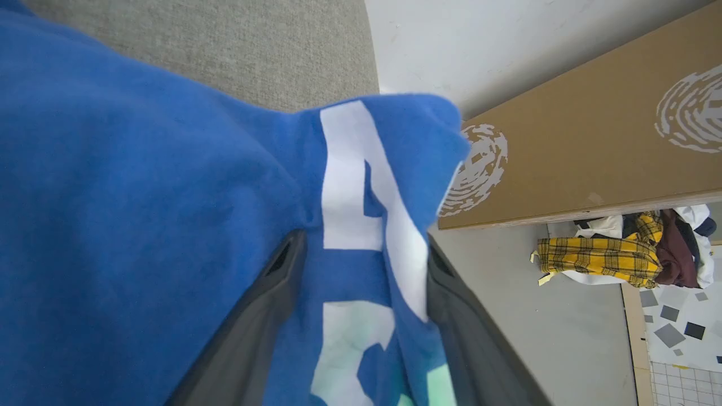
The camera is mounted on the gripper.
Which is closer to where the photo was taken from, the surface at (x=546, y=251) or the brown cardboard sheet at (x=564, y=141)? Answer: The nearer one is the brown cardboard sheet at (x=564, y=141).
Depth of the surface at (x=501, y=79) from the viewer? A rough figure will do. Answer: 22 inches.
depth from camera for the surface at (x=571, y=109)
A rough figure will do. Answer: I'd say 19 inches.
